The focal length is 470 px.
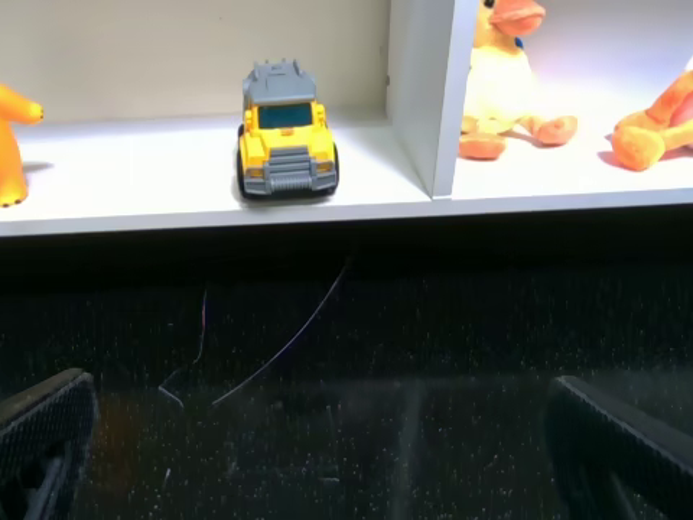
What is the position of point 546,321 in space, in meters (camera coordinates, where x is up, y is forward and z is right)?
(-0.044, 0.355, 0.142)

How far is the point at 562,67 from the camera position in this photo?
442 millimetres

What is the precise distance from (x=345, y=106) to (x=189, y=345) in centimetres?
27.0

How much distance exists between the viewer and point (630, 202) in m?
0.315

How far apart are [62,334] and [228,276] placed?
0.442 ft

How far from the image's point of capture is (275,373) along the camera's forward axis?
0.304 m

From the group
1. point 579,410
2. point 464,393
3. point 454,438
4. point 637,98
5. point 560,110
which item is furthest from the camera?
point 637,98

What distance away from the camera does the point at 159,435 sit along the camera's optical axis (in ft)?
0.852

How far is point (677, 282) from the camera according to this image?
39.6 cm

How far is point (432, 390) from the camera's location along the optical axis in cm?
29.7

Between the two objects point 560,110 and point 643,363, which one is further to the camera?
point 560,110

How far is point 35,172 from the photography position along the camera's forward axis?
333mm

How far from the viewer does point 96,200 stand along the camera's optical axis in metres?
0.297

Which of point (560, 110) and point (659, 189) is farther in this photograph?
point (560, 110)

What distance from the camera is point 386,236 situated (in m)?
0.446

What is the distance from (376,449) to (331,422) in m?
0.030

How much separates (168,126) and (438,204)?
10.32 inches

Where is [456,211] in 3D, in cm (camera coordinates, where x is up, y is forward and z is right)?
(3.0, 30.4, 6.8)

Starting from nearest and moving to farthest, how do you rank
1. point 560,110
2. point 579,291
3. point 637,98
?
point 579,291
point 560,110
point 637,98

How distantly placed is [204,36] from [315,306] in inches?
10.21

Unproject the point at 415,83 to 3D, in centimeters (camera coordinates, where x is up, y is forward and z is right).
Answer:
(12.4, 33.4, 4.7)

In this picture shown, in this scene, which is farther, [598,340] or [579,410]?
[598,340]

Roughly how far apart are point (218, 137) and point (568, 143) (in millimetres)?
275
